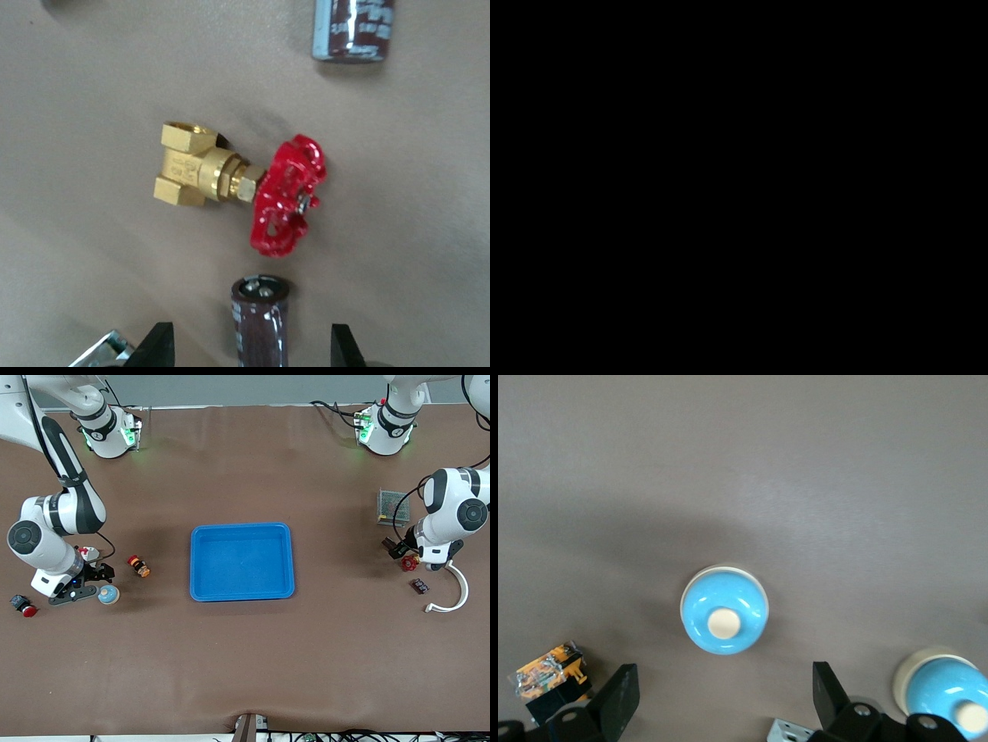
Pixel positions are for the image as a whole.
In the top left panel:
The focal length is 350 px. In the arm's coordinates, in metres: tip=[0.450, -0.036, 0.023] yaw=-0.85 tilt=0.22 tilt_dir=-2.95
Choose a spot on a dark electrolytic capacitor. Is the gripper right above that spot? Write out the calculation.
Dark electrolytic capacitor: pixel (263, 339)
Going straight down, the gripper lands at: (252, 345)
Offset right in the image ≈ 0.005 m
Offset up in the image ≈ 0.004 m
Image right, in the arm's axes = (cos(yaw), sin(yaw)) = (cos(-0.85), sin(-0.85)) = (0.660, -0.751)
Image up, in the arm's axes = (-sin(yaw), cos(yaw)) = (0.751, 0.660)
Move = offset right · image right + offset up · image up = 0.005 · (0.660, -0.751) + 0.004 · (0.751, 0.660) = (0.006, -0.001) m
Target = tip + move = (0.450, -0.036) + (0.006, -0.001) = (0.456, -0.037) m
Distance to move = √(0.006² + (-0.001)²) = 0.006 m
Lined up (within 0.02 m)? 0.006 < 0.02, so yes
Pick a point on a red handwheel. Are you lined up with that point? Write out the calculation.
Red handwheel: pixel (283, 197)
Going straight down, the gripper lands at: (252, 345)
Offset right in the image ≈ 0.017 m
Offset up in the image ≈ 0.077 m
Image right, in the arm's axes = (cos(yaw), sin(yaw)) = (cos(-0.85), sin(-0.85)) = (0.660, -0.751)
Image up, in the arm's axes = (-sin(yaw), cos(yaw)) = (0.751, 0.660)
Move = offset right · image right + offset up · image up = 0.017 · (0.660, -0.751) + 0.077 · (0.751, 0.660) = (0.069, 0.038) m
Target = tip + move = (0.450, -0.036) + (0.069, 0.038) = (0.519, 0.002) m
Distance to move = √(0.069² + 0.038²) = 0.079 m
Lined up (within 0.02 m)? 0.079 ≥ 0.02, so no
